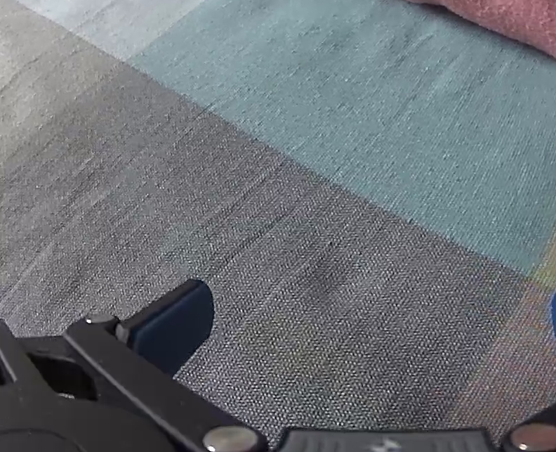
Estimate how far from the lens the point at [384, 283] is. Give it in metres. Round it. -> About 0.19 m
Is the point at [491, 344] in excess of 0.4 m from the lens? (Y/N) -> N
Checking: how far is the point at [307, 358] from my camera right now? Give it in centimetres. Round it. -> About 18 cm
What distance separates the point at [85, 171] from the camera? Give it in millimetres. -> About 237 mm
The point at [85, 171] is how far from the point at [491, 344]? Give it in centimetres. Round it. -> About 19 cm
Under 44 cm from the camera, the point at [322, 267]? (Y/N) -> Y
